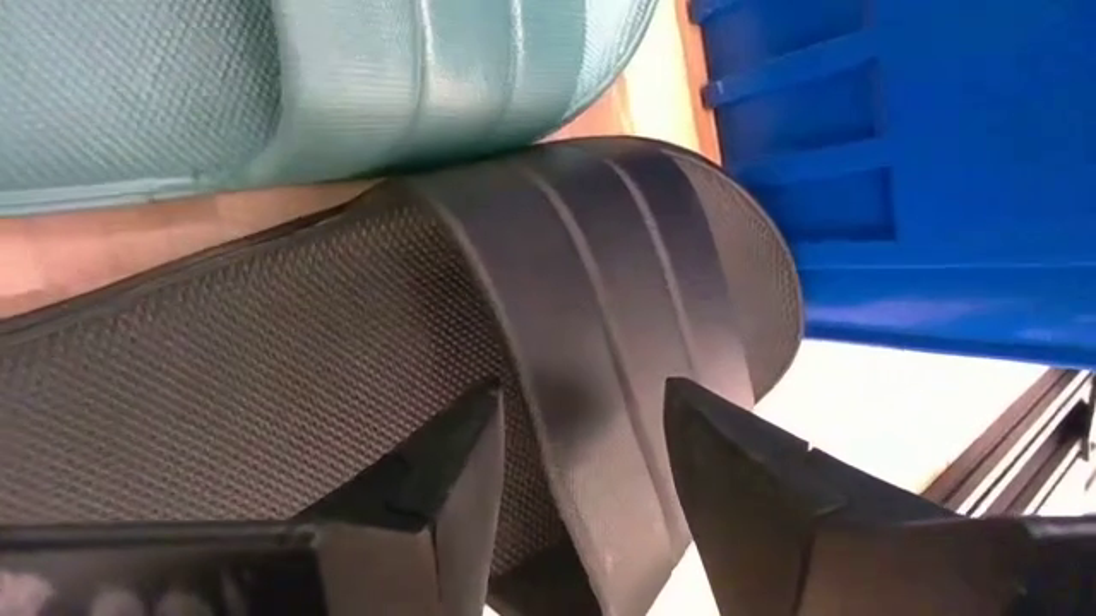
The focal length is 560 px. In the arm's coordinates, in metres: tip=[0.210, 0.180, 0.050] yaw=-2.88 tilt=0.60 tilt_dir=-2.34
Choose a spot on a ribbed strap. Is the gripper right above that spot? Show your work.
Ribbed strap: at (589, 325)
Spot straight below the gripper: (590, 399)
Gap right in the picture ≈ 0.003 m
Gap up in the picture ≈ 0.014 m
Picture right, in the arm's axes = (cos(yaw), sin(yaw)) = (cos(-2.88), sin(-2.88)) = (-0.966, -0.259)
Picture up, in the arm's axes = (-sin(yaw), cos(yaw)) = (0.259, -0.966)
Move = gap right × picture right + gap up × picture up = 0.003 × (-0.966, -0.259) + 0.014 × (0.259, -0.966) = (0.001, -0.014) m
Target = tip + move = (0.210, 0.180) + (0.001, -0.014) = (0.211, 0.166) m
Length of the move = √(0.001² + (-0.014)²) = 0.014 m
Lined up (within 0.02 m)? 0.014 < 0.02, so yes
